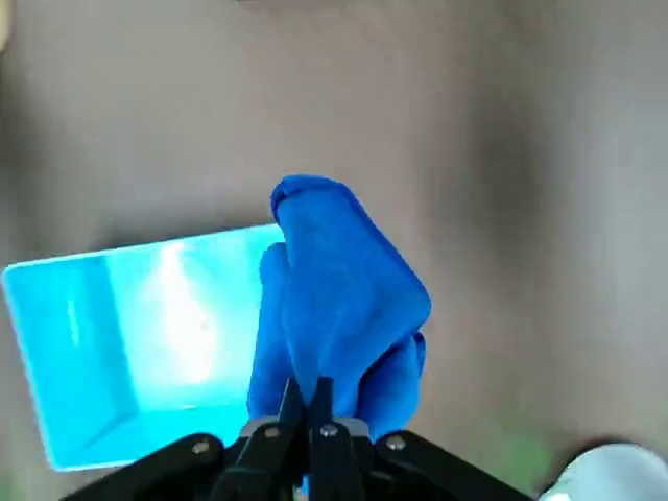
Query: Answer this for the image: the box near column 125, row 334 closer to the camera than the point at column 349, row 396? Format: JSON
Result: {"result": false}
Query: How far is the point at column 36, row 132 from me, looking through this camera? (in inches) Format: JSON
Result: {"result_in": 20.0}
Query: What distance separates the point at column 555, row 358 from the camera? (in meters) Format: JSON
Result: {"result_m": 0.509}
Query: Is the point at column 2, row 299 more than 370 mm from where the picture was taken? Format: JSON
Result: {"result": true}
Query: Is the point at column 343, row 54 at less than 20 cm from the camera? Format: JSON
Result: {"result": false}
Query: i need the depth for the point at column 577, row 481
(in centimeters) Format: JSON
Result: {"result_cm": 50.3}
